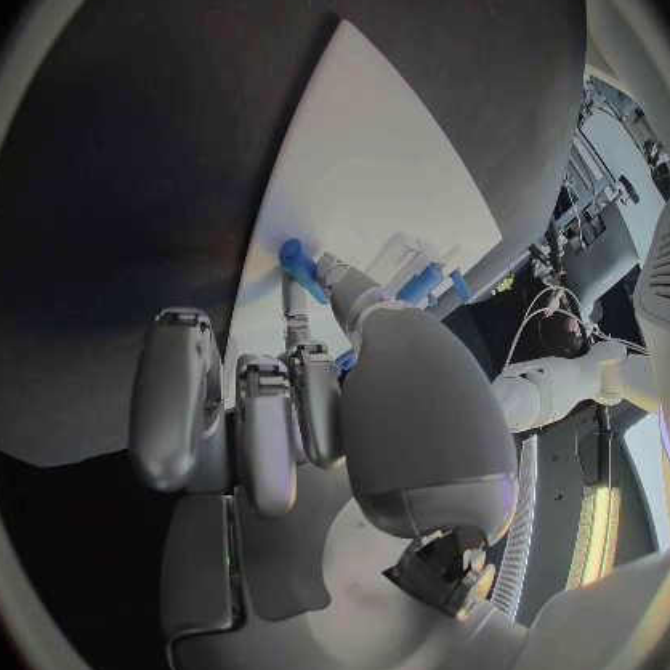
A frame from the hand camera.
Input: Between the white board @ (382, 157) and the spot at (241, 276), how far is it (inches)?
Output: 3.7
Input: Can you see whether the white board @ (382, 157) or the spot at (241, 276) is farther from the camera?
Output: spot at (241, 276)
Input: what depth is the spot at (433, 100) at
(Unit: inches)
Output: 2.9
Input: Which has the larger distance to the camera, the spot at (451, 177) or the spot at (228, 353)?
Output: spot at (228, 353)
